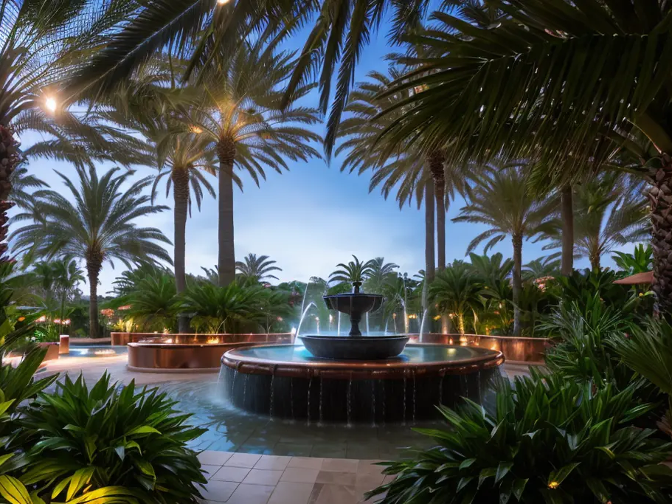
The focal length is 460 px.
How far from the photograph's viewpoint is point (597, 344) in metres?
5.15

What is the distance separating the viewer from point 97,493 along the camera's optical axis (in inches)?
108

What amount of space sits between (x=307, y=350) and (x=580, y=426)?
597 centimetres

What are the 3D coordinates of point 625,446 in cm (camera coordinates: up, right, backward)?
(-121, 180, -281)

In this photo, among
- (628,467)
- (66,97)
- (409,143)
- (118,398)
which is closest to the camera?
(628,467)

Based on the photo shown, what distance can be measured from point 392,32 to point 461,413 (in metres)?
7.66

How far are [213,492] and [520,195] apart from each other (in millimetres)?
15917

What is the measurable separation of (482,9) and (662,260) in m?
5.63

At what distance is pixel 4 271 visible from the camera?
545 cm

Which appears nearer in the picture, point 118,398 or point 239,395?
point 118,398

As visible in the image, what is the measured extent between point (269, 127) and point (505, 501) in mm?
17303

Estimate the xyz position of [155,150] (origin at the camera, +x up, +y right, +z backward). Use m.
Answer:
(4.22, -7.49, -19.17)

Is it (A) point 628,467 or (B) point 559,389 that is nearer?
(A) point 628,467

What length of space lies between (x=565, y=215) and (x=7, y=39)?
1507cm

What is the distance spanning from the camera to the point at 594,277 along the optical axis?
9.65 meters

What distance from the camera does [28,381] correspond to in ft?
10.8

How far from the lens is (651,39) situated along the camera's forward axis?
125 inches

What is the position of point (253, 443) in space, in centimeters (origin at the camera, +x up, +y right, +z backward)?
(-215, -92, -516)

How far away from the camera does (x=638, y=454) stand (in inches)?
105

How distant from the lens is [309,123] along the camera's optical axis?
18.7m

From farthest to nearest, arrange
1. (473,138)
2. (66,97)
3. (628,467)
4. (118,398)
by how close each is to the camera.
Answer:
(66,97)
(473,138)
(118,398)
(628,467)

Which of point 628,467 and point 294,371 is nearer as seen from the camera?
point 628,467

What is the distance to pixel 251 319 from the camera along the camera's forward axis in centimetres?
1499
